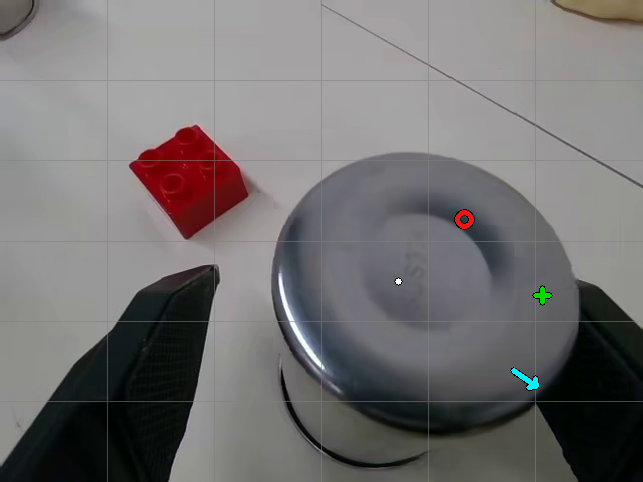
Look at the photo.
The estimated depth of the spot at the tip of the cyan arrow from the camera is 6.2 cm.
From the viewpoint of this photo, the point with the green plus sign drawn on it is 6.5 cm away.
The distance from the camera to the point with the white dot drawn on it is 6.3 cm.
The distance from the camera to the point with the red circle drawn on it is 6.8 cm.
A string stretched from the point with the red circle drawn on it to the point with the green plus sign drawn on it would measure 1.8 cm.
